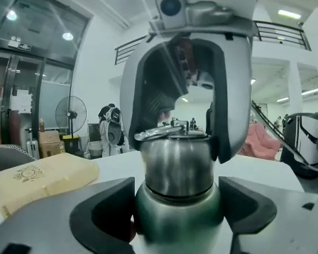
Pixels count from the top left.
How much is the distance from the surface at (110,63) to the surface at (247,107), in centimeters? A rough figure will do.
424cm
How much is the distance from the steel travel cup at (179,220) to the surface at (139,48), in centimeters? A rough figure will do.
13cm
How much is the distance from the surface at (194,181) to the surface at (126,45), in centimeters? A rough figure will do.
435cm
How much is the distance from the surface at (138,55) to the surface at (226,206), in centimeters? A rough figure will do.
14cm
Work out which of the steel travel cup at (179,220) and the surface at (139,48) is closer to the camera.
the steel travel cup at (179,220)
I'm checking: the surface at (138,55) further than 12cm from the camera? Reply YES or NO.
NO
